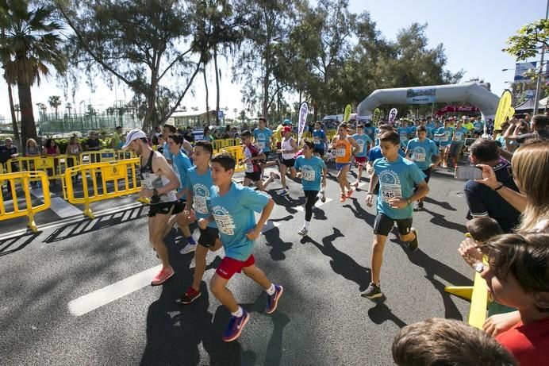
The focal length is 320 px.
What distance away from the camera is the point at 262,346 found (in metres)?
2.89

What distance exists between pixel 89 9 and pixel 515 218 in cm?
2249

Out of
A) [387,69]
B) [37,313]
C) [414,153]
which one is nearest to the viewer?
[37,313]

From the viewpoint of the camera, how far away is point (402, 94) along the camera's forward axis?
26516 mm

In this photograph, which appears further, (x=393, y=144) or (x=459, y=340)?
(x=393, y=144)

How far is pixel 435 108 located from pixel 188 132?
57.8 meters

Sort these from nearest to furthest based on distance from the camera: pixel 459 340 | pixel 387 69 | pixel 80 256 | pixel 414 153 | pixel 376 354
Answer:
pixel 459 340, pixel 376 354, pixel 80 256, pixel 414 153, pixel 387 69

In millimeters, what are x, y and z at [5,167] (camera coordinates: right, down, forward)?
(-8577, -507, 10109)

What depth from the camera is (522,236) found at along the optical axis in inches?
45.0

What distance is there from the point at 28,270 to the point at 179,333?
2.81 m

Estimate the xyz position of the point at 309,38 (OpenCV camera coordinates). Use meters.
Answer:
(3.26, -13.35, 29.27)

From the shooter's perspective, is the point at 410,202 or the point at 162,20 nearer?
the point at 410,202

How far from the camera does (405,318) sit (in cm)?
329

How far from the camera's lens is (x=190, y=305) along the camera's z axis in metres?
3.55

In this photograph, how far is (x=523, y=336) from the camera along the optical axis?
1172mm

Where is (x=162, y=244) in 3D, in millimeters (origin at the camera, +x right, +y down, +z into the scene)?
(-1412, 778, 3980)

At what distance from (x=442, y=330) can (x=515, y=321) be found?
0.80m

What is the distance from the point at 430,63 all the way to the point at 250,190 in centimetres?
5432

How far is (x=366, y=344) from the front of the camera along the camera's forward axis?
2.91 metres

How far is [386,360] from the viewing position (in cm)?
273

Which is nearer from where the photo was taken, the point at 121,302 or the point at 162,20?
the point at 121,302

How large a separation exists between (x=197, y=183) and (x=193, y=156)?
1.12ft

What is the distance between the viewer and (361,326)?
3.17 metres
